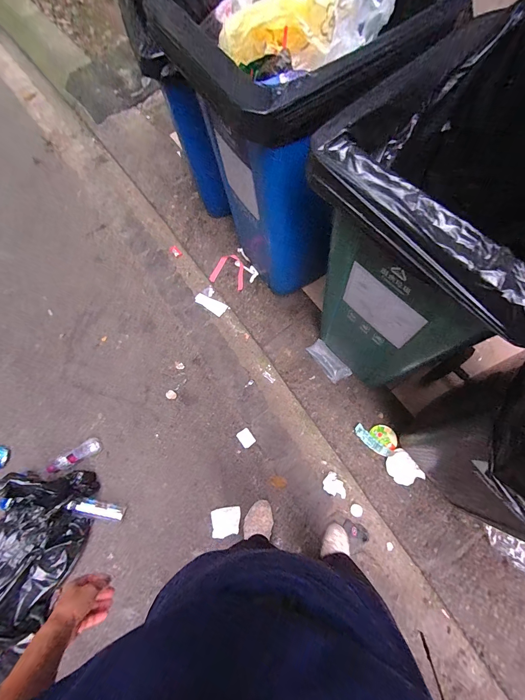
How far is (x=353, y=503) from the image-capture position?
3.608ft

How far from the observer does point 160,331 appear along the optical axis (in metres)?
1.360

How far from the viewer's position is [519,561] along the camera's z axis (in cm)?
91.7

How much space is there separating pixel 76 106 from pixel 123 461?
208.2 centimetres

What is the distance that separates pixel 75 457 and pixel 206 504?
0.523m

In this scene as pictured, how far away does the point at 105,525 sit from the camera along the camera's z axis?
1.069 m

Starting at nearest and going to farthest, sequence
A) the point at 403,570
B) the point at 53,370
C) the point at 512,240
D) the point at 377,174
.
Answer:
1. the point at 377,174
2. the point at 512,240
3. the point at 403,570
4. the point at 53,370

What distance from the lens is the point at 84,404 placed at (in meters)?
1.268

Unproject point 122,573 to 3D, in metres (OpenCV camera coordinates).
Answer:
(-0.471, 0.753, 1.020)

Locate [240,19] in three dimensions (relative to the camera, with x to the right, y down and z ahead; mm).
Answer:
(-40, -602, 550)

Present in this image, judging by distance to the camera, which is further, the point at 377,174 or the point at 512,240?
the point at 512,240

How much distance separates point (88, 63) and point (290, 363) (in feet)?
7.891

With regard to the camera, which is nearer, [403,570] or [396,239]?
[396,239]

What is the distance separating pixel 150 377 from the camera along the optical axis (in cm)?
129.0

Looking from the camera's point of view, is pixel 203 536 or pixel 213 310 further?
pixel 213 310

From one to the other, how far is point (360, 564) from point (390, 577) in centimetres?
10.1

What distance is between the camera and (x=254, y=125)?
0.551 m

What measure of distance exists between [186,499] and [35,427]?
0.686 meters

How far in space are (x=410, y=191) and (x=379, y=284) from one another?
0.248 meters

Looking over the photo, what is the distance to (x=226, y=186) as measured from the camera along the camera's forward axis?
1.012 meters

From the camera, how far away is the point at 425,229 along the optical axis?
0.407m

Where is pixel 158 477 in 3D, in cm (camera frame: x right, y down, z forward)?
(-39.9, 48.8, 115.5)

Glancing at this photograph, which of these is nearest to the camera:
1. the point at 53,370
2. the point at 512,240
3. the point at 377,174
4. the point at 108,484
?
the point at 377,174
